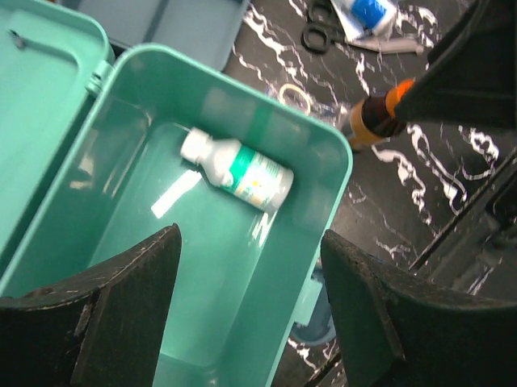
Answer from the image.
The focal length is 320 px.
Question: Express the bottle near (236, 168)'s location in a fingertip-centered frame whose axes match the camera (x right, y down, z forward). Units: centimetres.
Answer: [-1.2, -4.2, 11.9]

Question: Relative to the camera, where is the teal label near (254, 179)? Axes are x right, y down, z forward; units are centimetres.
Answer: [0.1, -1.4, 27.1]

